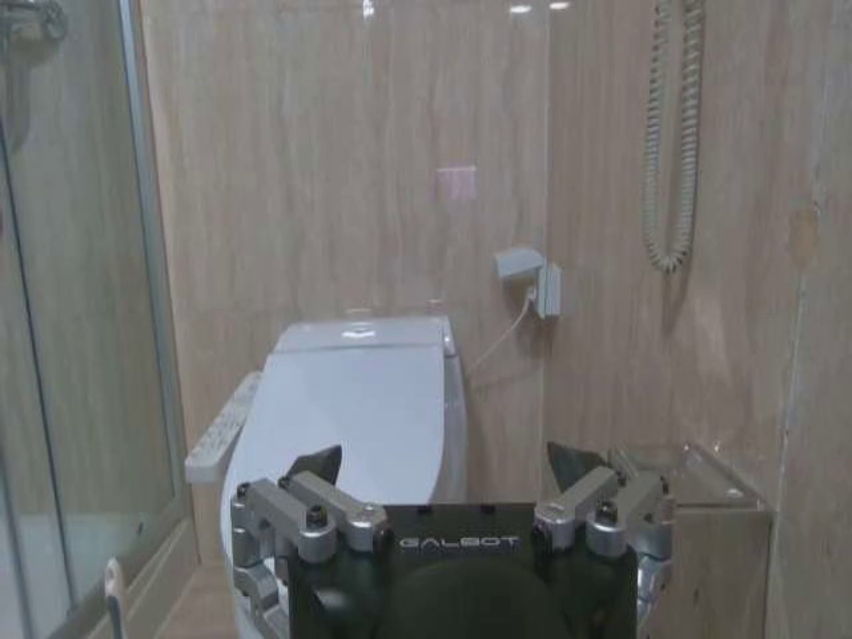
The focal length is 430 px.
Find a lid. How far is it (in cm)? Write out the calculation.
Position in the image: (368, 398)
Edges: (240, 439), (442, 439)
Size in pixels = 442 − 240 = 202 px
Real size ≈ 37.4 cm
Distance from the camera = focal length × real size / size in pixels = 430 × 37.4 / 202 = 79.6 cm
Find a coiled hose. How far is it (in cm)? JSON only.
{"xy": [670, 260], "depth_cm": 50.6}
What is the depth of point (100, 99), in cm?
104.8
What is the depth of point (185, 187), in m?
1.179
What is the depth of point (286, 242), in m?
1.194
